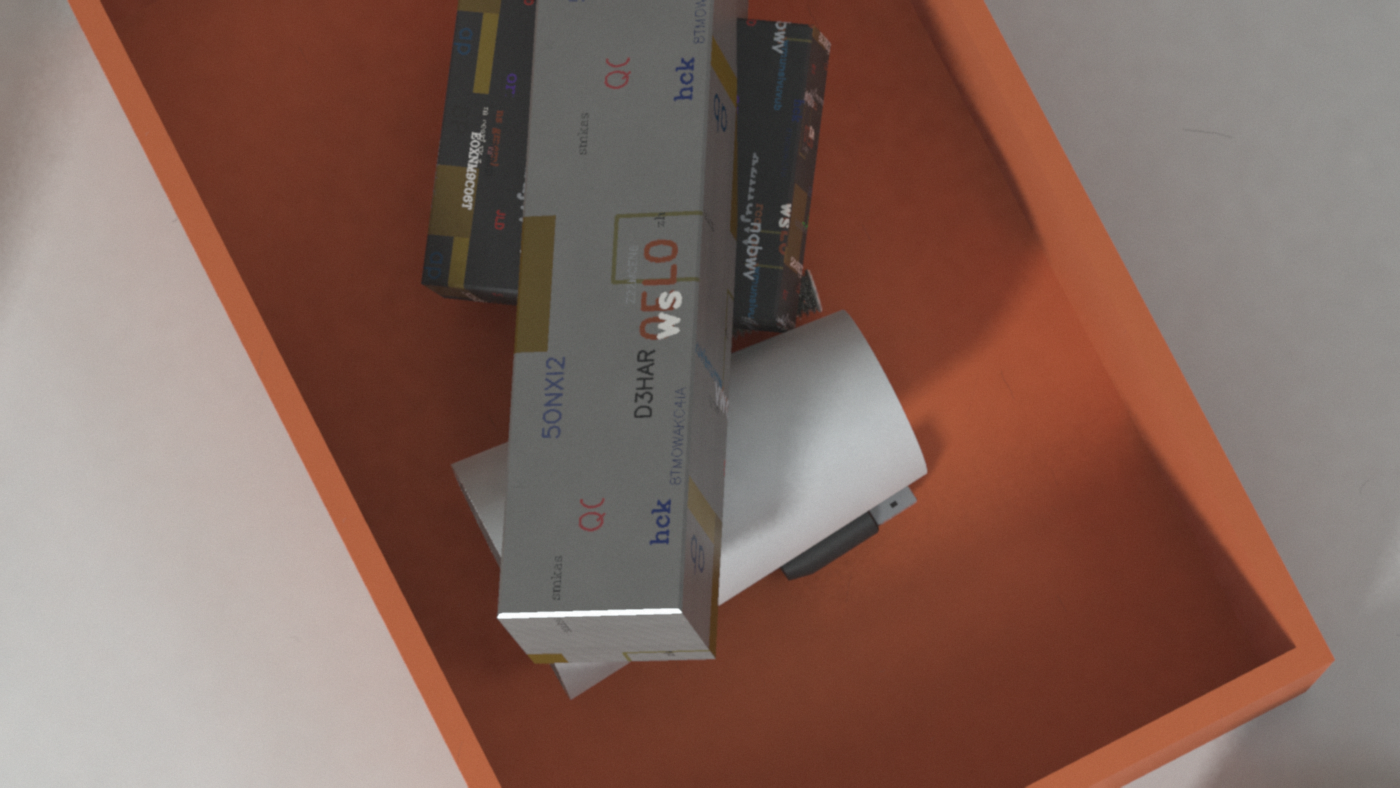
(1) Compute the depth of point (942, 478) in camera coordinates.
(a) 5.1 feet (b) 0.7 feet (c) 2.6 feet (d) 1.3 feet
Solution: (a) 5.1 feet
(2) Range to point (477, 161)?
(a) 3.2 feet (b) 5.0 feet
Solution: (b) 5.0 feet
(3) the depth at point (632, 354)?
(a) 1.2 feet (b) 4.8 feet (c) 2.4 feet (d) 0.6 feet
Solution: (b) 4.8 feet
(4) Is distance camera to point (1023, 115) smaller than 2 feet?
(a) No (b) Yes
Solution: (a) No
